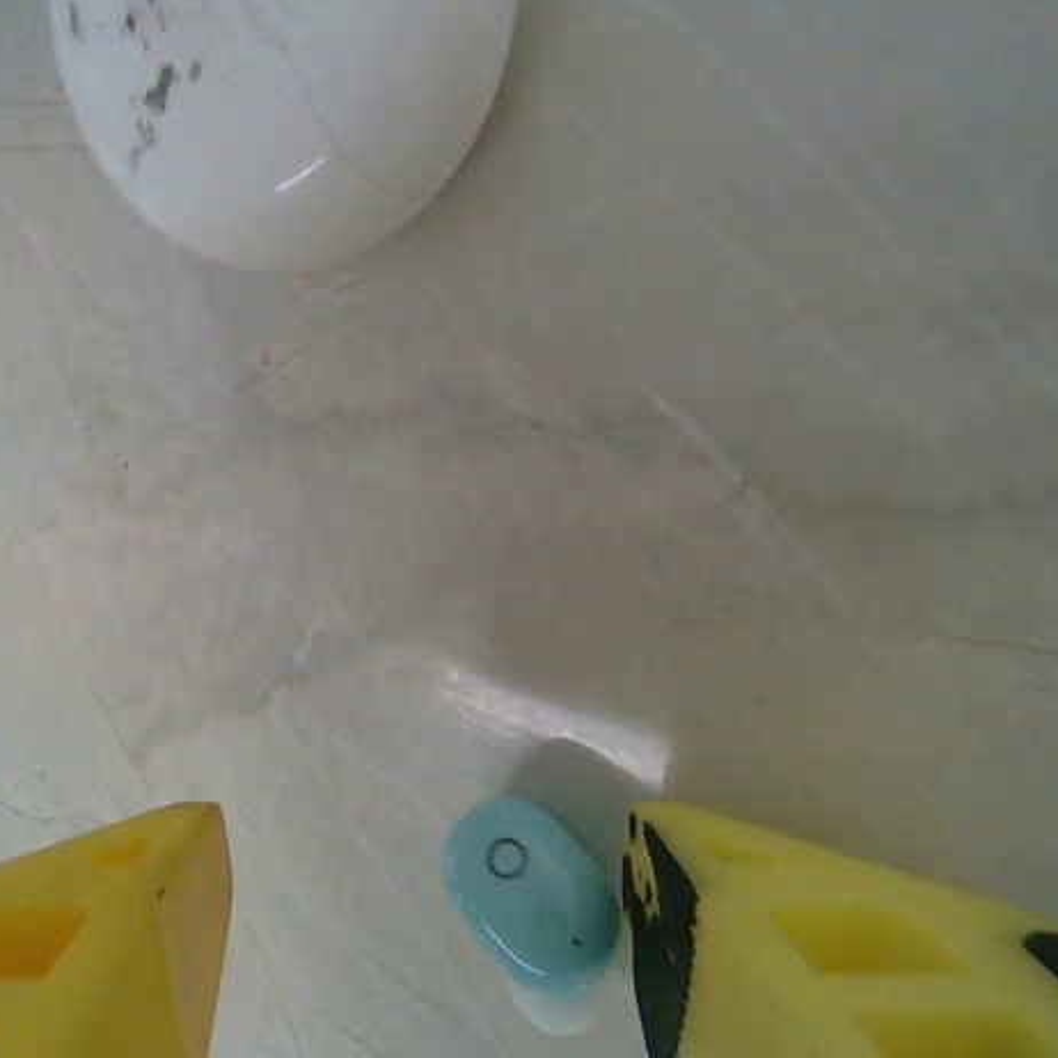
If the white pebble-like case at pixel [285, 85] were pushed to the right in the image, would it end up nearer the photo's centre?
yes

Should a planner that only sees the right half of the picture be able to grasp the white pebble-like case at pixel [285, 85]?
no

